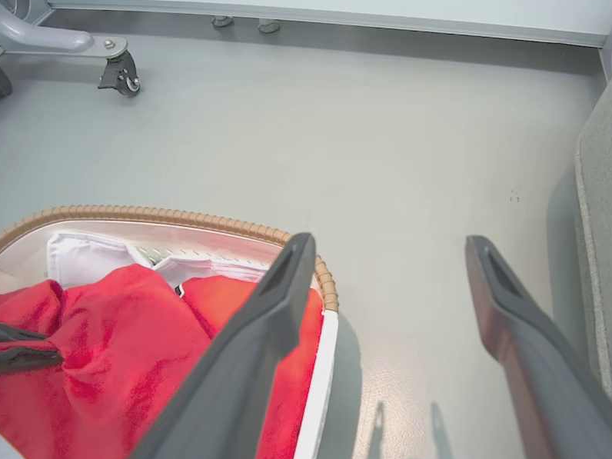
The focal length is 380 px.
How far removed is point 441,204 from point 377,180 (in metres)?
0.090

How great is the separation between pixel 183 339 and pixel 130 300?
0.145ft

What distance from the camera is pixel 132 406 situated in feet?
0.838

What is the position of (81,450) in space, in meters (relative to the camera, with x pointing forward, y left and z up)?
(0.258, 0.136, -0.136)

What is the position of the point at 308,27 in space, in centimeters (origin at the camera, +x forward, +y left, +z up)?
(68.7, -0.4, 37.3)

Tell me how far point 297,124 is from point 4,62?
0.605 metres

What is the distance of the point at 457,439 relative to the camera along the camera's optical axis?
329 mm

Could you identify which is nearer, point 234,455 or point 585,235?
point 234,455

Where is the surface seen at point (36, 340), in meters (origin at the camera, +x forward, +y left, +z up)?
(0.263, 0.165, -0.069)

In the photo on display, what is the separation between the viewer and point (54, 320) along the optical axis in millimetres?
285

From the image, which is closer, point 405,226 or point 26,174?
point 405,226

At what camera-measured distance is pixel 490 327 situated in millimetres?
79

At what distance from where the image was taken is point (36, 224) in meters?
0.347

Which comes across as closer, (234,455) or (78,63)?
(234,455)

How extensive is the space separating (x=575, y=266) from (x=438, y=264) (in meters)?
0.153

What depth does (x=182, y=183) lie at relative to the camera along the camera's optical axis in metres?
0.543

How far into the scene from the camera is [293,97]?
59.3 centimetres

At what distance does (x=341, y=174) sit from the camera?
0.501m

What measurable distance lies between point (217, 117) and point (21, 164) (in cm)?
29.3

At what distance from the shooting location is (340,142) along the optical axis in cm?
53.0

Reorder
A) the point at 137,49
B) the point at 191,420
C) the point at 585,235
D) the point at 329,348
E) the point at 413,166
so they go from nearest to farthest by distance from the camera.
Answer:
1. the point at 191,420
2. the point at 329,348
3. the point at 585,235
4. the point at 413,166
5. the point at 137,49

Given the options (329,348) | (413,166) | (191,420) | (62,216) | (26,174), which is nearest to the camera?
(191,420)

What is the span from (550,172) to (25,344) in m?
0.536
